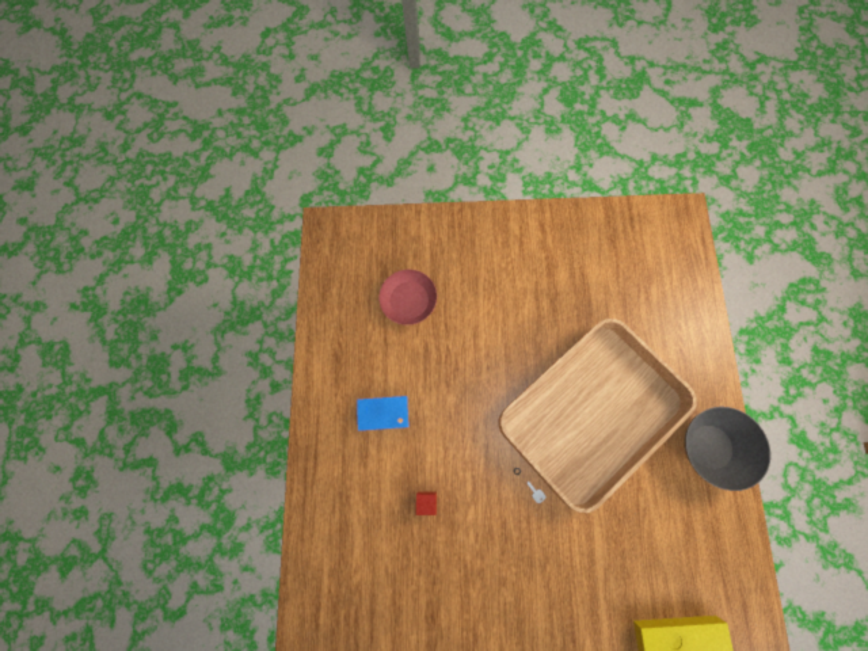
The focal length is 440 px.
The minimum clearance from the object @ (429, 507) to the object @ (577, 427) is 166 mm.
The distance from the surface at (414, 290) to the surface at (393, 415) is 264 mm.
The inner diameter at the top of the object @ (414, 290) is 118 mm.
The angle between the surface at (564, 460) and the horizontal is 0°.
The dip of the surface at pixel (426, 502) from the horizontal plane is 1°.
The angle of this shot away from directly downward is 14°.
